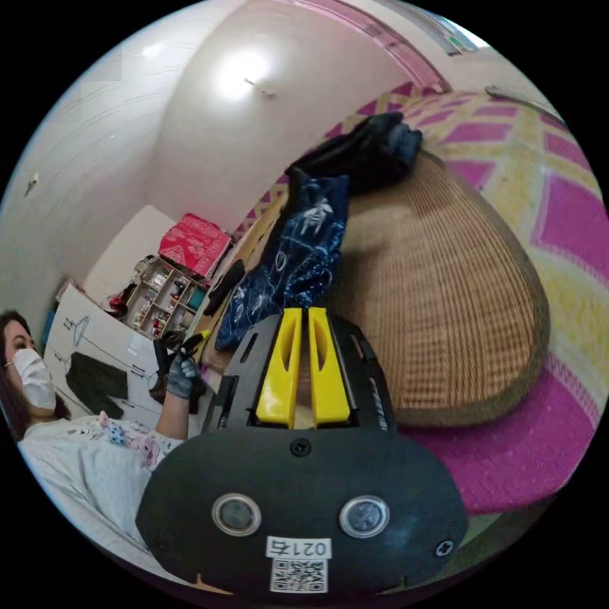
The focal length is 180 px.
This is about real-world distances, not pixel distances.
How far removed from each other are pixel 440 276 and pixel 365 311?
9.5cm

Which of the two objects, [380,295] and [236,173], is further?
[236,173]

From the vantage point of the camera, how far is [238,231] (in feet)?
8.853

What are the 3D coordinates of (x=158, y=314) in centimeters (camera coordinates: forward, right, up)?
(228.6, -236.2, -7.8)

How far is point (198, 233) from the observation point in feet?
8.173

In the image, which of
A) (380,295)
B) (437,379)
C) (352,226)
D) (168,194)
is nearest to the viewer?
(437,379)

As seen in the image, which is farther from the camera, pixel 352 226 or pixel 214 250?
pixel 214 250

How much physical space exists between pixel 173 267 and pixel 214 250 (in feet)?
2.463

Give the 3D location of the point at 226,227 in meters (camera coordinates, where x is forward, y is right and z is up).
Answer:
(2.688, -1.352, 1.396)

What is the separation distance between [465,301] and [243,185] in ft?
8.912

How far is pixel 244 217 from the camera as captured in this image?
97.02 inches

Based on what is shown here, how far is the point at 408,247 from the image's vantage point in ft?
0.647

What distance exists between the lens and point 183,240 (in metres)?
2.352

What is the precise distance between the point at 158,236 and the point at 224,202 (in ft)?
4.902

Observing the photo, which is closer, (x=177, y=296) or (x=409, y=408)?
(x=409, y=408)

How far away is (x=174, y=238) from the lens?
7.483ft

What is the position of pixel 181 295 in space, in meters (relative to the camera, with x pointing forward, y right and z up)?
(2.483, -2.024, 0.237)

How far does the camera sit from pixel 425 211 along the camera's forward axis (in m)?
0.199

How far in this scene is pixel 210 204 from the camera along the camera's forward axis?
233.2cm

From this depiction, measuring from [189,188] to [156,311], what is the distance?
6.582ft

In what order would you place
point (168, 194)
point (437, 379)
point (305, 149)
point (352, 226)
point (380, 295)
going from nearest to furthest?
1. point (437, 379)
2. point (380, 295)
3. point (352, 226)
4. point (305, 149)
5. point (168, 194)

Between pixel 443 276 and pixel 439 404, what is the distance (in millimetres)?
119

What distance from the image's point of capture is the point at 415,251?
186 mm
